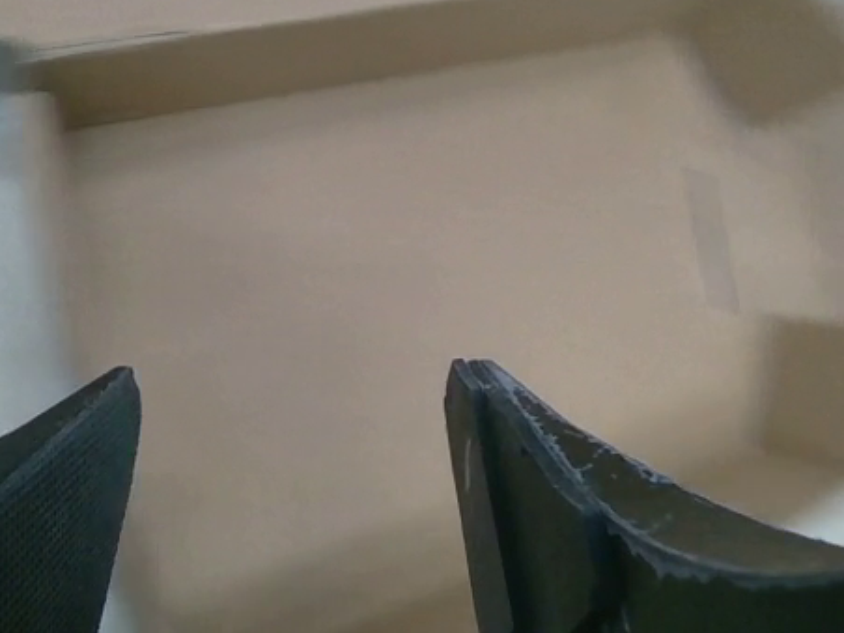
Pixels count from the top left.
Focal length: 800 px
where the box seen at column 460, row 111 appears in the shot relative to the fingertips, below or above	Above
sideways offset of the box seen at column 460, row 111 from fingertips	Right: 0.05 metres
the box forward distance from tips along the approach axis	0.15 metres
